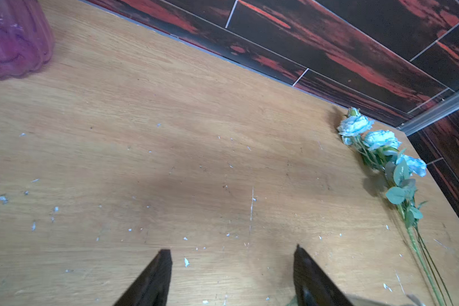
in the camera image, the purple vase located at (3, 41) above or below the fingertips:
above
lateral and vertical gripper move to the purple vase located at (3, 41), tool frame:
left by 22 cm, then up by 9 cm
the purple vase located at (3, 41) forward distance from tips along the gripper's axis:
15 cm
